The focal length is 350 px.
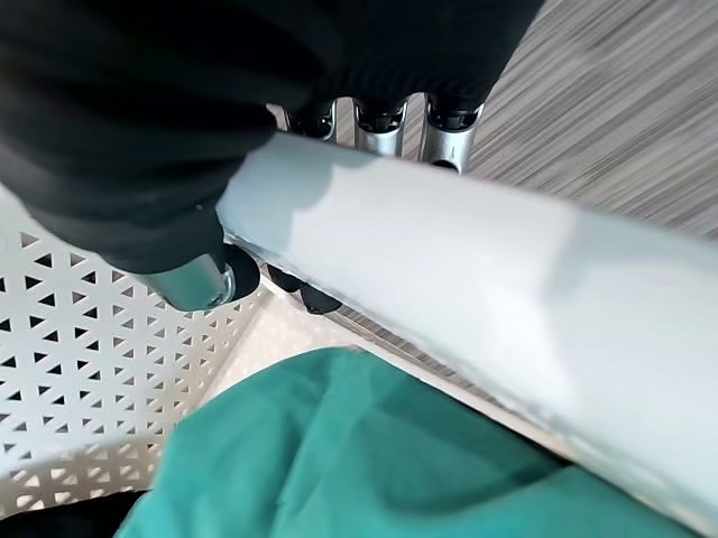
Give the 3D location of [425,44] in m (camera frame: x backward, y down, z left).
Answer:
(-0.062, -0.042, -0.015)

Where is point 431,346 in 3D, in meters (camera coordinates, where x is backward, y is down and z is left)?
(-0.068, 0.012, -0.017)

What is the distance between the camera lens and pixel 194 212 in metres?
0.067

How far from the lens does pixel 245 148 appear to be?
0.208 ft

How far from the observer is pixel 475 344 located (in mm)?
60

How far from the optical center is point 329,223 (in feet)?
0.229

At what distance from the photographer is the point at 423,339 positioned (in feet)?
0.223

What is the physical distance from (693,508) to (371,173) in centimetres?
7.6

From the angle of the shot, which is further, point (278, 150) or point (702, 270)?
point (278, 150)

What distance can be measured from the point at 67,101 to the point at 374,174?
0.150 feet

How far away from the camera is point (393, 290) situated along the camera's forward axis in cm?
6.6

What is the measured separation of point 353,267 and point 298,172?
0.075 ft

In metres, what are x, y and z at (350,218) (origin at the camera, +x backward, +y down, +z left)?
(-0.067, -0.013, -0.002)

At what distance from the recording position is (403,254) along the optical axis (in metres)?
0.064

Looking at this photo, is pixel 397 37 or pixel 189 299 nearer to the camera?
pixel 397 37

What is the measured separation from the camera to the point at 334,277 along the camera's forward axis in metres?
0.073

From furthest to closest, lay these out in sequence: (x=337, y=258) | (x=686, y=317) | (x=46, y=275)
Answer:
1. (x=46, y=275)
2. (x=337, y=258)
3. (x=686, y=317)

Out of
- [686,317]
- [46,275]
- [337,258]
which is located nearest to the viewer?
[686,317]

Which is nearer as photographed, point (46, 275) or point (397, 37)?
point (397, 37)

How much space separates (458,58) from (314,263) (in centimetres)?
4.9

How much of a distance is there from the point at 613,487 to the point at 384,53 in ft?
0.334

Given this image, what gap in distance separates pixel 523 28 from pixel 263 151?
2.20 inches

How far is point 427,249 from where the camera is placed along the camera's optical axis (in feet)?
0.202
